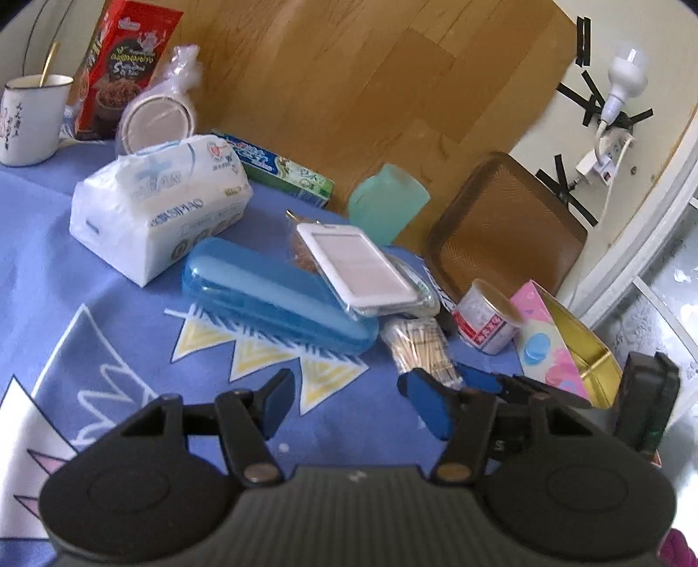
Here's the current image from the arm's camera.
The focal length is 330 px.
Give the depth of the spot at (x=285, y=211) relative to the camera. 36.8 cm
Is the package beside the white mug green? No, it's mostly red.
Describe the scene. A dark gripper reaches over a table covered with a blue patterned cloth. On it are a white mug, a red package, a white plastic-wrapped pack, a long blue container and other household items. A wooden surface stands behind them, with a light bulb and black tape on the wall at the right.
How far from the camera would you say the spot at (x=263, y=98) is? 39.6 cm
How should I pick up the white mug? Keep it upright and grip it gently.
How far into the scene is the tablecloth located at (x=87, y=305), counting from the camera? 14.0 cm
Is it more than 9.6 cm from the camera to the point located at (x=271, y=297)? yes
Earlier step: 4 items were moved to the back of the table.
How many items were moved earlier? 4 items.
